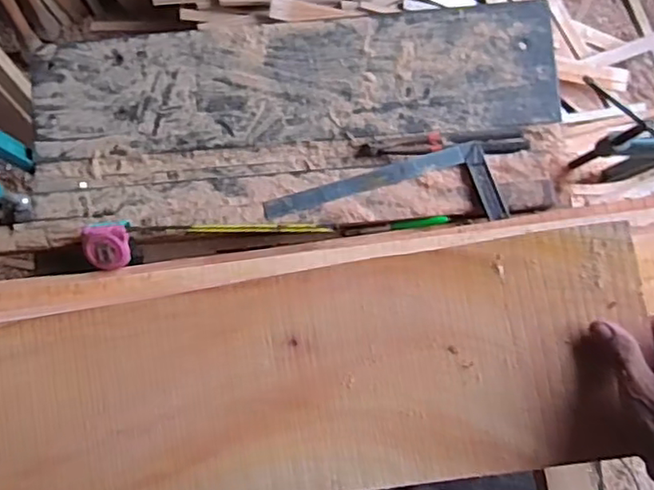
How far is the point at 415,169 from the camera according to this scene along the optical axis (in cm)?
83.4

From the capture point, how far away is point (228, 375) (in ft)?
1.752

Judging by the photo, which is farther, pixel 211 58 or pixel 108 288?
pixel 211 58

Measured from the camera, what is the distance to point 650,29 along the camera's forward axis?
1679 millimetres

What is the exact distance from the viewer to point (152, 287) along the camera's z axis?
26.89 inches

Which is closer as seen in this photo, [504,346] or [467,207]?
[504,346]

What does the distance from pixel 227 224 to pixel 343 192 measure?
16.5cm

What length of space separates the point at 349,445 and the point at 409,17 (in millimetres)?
656

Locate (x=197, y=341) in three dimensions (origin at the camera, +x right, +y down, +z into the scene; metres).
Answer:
(-0.117, 0.087, 0.539)

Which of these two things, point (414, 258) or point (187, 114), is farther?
point (187, 114)

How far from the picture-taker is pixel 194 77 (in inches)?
35.54

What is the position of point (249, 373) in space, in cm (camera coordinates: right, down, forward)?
(-6.9, 11.3, 53.2)

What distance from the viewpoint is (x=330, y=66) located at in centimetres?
90.6

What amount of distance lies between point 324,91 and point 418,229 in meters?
0.258

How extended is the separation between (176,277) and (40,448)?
0.753 feet

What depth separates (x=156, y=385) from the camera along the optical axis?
1.775 ft

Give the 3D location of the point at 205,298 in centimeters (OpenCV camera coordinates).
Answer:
(-10.9, 4.8, 53.9)

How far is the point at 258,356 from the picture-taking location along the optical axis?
532mm

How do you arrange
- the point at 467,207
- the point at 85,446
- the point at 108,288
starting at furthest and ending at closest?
1. the point at 467,207
2. the point at 108,288
3. the point at 85,446

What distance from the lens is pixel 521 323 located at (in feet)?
1.659

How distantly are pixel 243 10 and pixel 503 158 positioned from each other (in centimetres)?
81.3

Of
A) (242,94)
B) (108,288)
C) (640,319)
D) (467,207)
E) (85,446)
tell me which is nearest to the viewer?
(640,319)

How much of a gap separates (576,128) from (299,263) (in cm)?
108.1
